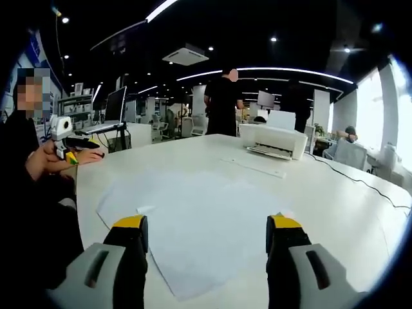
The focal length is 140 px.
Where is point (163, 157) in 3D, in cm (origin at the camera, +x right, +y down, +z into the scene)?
(-18.9, -0.1, 58.5)

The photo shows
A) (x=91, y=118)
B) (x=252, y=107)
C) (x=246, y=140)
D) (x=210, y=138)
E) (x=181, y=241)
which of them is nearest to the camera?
(x=181, y=241)

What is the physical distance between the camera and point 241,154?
0.664m

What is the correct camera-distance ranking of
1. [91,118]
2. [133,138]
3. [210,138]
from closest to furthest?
[210,138], [133,138], [91,118]

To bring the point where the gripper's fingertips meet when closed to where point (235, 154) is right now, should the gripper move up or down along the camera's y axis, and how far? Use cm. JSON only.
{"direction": "up", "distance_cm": 6.9}

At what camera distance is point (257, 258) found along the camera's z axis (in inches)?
5.90

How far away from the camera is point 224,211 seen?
0.267 m

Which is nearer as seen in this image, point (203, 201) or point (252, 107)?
point (203, 201)

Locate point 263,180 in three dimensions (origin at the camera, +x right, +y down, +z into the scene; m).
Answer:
(0.184, 0.072, 0.409)

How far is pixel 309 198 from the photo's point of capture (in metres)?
0.292

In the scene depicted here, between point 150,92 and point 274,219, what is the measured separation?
5.955 m

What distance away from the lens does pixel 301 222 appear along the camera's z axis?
21.1cm

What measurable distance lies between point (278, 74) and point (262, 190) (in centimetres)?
479.6

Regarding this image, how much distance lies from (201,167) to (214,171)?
2.16 inches

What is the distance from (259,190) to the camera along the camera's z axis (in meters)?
0.349

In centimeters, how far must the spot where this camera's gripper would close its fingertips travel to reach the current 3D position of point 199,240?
10.4

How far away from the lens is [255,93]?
4730mm

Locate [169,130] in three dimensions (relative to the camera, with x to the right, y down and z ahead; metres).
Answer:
(-1.245, -0.955, 4.613)

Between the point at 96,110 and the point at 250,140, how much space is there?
18.089ft

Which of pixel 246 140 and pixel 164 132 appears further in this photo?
pixel 164 132

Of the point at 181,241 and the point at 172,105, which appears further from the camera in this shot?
the point at 172,105

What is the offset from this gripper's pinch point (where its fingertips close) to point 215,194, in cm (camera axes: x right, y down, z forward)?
(1.2, 3.6, 20.0)

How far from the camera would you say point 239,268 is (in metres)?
0.139

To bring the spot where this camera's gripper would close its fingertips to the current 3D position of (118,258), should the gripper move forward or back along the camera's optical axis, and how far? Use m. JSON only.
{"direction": "back", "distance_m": 0.081}

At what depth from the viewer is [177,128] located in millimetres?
4649

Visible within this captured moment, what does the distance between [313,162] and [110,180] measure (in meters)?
0.950

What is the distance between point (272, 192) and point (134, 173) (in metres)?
0.435
